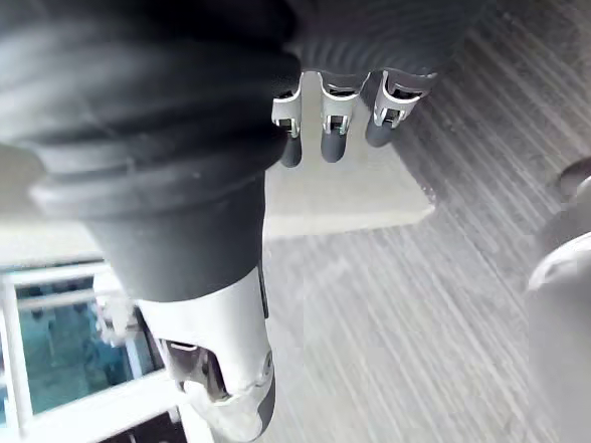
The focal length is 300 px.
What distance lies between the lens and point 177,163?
50mm

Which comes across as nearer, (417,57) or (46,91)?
(46,91)

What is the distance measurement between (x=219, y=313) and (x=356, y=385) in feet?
2.903

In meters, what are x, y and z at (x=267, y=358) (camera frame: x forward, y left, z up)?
(0.102, 0.010, -0.047)

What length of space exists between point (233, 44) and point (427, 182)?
666 millimetres

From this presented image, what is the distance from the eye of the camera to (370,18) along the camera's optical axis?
0.227 ft

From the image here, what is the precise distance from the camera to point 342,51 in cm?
7.7

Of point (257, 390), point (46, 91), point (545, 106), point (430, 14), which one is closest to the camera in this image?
point (46, 91)

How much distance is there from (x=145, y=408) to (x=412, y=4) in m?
1.825

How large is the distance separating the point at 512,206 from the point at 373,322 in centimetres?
41.4

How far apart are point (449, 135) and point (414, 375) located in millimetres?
538

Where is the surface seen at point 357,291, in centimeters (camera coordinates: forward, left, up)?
(80.6, -16.5, -18.9)

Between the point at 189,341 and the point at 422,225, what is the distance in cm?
65.7

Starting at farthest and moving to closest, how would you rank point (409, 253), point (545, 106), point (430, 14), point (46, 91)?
point (409, 253) > point (545, 106) > point (430, 14) > point (46, 91)

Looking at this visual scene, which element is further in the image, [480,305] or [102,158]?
[480,305]

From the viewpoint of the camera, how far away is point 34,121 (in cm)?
4.5

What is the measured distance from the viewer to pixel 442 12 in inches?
2.98

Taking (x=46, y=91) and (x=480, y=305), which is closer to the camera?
(x=46, y=91)

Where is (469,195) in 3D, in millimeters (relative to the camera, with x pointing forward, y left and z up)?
(590, -338, 50)

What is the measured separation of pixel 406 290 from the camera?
0.700 metres

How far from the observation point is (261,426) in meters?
0.115

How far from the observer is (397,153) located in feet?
2.248

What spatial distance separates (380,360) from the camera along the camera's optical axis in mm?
764
